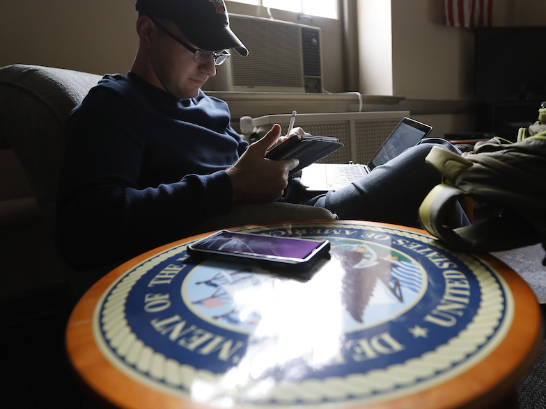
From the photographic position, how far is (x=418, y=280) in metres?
0.49

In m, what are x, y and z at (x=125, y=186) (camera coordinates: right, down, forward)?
(-0.30, -0.04, 0.83)

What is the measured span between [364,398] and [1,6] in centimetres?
165

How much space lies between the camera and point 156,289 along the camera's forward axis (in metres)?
0.54

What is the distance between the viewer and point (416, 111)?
258 centimetres

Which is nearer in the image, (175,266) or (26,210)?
(175,266)

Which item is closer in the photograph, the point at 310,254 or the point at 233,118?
the point at 310,254

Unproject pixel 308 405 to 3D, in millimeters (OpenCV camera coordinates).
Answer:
(28, 153, 302)

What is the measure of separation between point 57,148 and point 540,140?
0.96 metres

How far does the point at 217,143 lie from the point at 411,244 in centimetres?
68

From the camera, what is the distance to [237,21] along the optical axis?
75.7 inches

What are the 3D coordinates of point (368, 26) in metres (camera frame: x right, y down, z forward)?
(0.64, -1.19, 2.46)

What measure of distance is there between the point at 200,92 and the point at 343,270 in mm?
977

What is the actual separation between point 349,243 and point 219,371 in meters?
0.35

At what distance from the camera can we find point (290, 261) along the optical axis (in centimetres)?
54

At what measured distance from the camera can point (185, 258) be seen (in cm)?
64

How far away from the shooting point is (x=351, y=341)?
373 millimetres

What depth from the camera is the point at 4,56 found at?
54.8 inches

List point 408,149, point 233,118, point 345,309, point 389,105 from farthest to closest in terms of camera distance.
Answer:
point 389,105 → point 233,118 → point 408,149 → point 345,309

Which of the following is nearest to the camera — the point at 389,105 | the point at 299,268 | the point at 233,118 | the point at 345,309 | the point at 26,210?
the point at 345,309

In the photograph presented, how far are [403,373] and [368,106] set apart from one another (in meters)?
2.19

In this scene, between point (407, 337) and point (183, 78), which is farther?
point (183, 78)

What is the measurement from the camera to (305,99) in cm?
207
